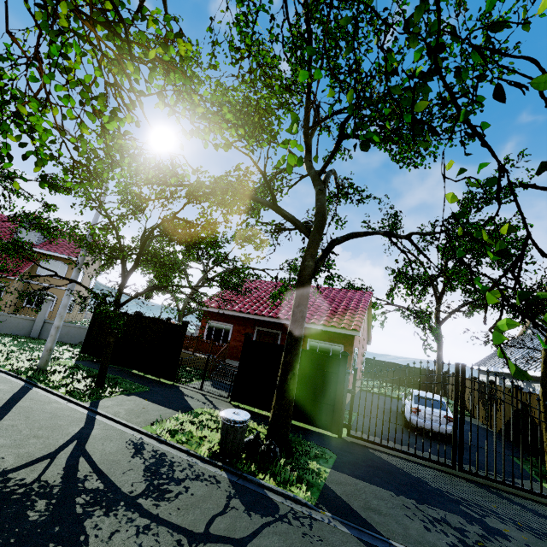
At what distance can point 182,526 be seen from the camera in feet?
12.8

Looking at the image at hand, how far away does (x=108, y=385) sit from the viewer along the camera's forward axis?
970 cm

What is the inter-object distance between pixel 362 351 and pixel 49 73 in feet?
69.0

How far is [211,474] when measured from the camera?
5.45 meters

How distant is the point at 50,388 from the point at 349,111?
11056 millimetres

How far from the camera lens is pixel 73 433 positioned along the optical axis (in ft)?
19.6

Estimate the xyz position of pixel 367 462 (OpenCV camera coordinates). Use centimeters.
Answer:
(249, 499, 720)

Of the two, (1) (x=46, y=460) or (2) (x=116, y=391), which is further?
(2) (x=116, y=391)

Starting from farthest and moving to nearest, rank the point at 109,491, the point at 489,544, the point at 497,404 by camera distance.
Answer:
the point at 497,404
the point at 489,544
the point at 109,491

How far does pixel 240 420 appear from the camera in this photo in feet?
19.8

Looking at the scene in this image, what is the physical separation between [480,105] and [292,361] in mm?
8319

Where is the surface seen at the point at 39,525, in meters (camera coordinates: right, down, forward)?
(-2.96, 3.18, 3.46)

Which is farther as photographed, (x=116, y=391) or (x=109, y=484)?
(x=116, y=391)

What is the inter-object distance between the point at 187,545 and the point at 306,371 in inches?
257

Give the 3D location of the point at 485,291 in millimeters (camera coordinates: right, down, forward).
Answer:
(1819, 151, 2352)

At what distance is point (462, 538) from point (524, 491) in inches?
151

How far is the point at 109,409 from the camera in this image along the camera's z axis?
773cm

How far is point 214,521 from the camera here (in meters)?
4.12

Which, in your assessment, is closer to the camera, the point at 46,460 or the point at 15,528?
the point at 15,528

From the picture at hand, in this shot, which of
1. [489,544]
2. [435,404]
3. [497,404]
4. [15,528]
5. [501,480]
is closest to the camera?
[15,528]

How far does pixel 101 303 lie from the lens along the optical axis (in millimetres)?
8008

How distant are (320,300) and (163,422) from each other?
1249 centimetres

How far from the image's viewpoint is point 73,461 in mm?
4973
